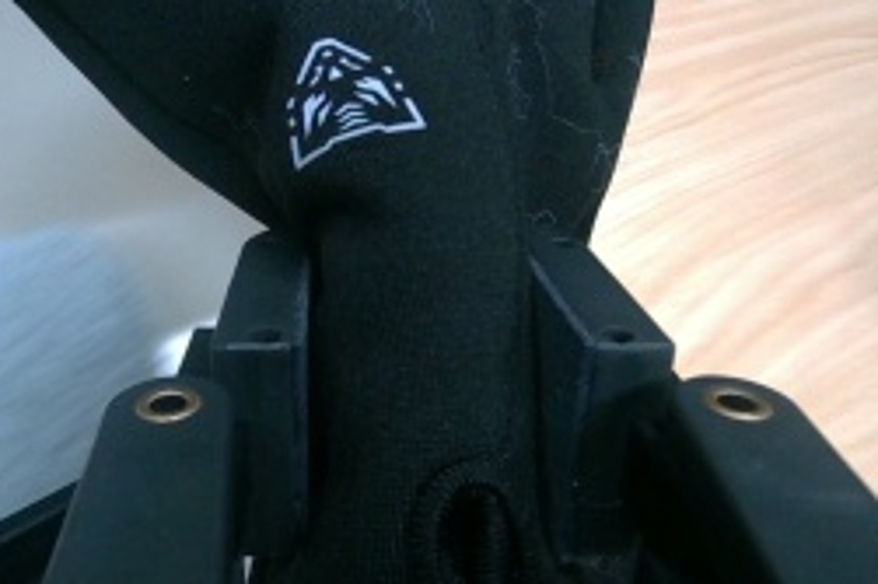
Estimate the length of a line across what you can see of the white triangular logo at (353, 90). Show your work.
Real span ≈ 1.5 cm
Endpoints: (283, 113), (396, 76)
Apparent span = √((396 − 283)² + (113 − 76)²) = 119 px
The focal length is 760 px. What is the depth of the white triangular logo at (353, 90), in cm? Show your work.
Distance = focal length × real span / apparent span = 760 × 1.5 / 119 = 9.6 cm
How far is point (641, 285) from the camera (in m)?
0.349
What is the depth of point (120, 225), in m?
0.309
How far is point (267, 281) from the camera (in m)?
0.095
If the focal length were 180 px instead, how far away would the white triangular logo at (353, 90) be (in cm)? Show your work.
Distance = focal length × real span / apparent span = 180 × 1.5 / 119 = 2.3 cm
